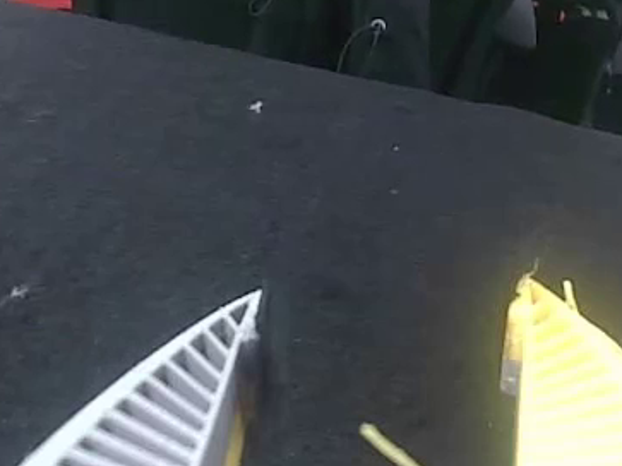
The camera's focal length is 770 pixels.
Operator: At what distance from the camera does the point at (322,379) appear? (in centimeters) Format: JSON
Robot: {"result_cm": 30.7}
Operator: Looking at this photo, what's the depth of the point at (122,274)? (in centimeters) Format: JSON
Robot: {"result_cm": 34.7}
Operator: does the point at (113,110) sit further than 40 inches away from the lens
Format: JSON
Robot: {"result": false}
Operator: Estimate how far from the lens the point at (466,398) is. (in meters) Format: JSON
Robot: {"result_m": 0.305}
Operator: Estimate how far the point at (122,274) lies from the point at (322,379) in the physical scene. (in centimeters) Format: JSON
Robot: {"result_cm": 10.3}
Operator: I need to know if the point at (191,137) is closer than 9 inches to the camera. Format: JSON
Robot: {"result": false}
